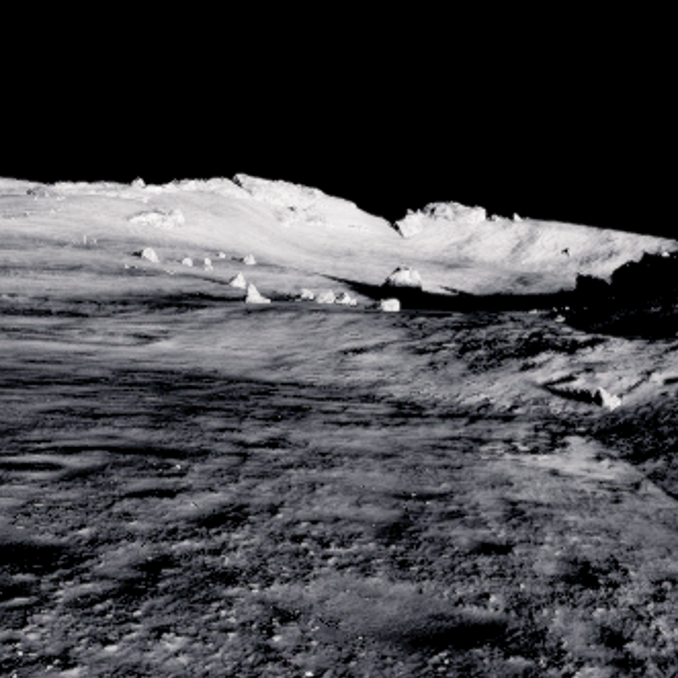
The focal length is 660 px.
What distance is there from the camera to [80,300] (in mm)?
35425

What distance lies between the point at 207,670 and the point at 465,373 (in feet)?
65.1

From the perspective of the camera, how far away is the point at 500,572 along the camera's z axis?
7.10 meters

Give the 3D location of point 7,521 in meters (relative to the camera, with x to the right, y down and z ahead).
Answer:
(-3.39, 1.86, 6.46)

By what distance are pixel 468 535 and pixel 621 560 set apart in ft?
6.08

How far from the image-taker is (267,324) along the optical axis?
1196 inches

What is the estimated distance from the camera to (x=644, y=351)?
27.3 meters

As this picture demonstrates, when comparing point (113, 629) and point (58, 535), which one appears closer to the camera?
point (113, 629)

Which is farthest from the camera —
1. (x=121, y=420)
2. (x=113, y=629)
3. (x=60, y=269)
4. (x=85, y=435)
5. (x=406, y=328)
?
(x=60, y=269)

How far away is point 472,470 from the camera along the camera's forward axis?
11917 mm

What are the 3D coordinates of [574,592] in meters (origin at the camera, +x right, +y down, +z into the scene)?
(2.37, 2.60, 6.82)

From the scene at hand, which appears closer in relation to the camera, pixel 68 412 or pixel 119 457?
pixel 119 457

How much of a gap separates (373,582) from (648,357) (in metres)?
22.9

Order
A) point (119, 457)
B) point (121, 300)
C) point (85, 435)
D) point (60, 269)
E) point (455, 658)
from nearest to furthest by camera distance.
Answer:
point (455, 658) < point (119, 457) < point (85, 435) < point (121, 300) < point (60, 269)

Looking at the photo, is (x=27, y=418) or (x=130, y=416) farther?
(x=130, y=416)

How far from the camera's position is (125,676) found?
4.24m

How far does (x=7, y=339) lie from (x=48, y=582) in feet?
61.6

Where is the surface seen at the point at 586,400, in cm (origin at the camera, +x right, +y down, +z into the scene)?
(777, 197, 2125)

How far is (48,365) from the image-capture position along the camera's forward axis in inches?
680

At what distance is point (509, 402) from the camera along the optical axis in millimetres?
20639

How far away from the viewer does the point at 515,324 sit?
32135mm

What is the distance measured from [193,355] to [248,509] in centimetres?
1614

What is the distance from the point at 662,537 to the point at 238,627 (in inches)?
275
